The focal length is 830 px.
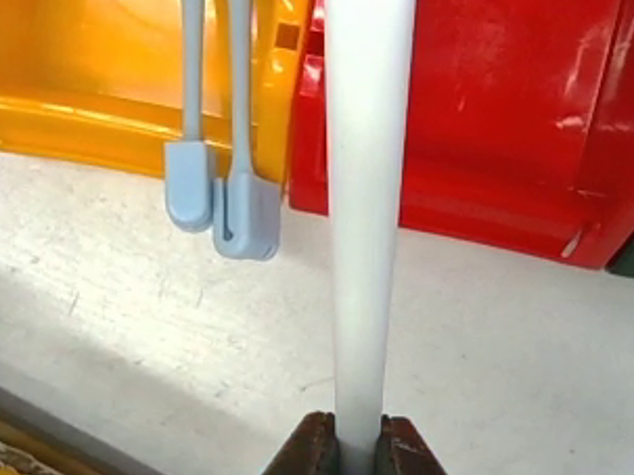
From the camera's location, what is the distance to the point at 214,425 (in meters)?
0.354

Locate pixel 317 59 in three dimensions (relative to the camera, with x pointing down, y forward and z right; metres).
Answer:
(-0.053, 0.254, 0.000)

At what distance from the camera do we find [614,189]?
0.282 m

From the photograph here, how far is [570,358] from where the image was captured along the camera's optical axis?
339 millimetres

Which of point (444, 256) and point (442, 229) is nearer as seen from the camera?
point (442, 229)

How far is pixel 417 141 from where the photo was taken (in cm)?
32.8

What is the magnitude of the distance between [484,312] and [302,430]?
0.222 metres

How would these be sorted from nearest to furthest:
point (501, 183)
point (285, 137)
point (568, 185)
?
point (285, 137), point (501, 183), point (568, 185)

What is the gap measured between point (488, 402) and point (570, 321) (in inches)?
1.92

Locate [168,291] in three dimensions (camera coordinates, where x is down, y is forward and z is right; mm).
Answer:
(23, 347, -61)

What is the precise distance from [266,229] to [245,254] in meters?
0.012

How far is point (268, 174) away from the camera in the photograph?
0.285 m

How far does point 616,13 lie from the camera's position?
31.7cm

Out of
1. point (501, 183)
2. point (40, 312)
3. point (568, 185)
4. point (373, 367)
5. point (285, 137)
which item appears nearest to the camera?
point (373, 367)

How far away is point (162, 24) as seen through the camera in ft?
1.072

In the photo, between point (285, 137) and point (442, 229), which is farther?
point (442, 229)

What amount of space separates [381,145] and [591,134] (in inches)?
9.65

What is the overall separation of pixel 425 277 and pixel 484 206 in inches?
2.35

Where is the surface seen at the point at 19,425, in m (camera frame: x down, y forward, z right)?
(0.076, 0.335, -0.120)

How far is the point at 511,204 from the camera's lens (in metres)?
0.289

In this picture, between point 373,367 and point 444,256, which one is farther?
point 444,256

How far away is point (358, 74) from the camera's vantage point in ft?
0.308

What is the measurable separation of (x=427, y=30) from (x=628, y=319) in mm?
143
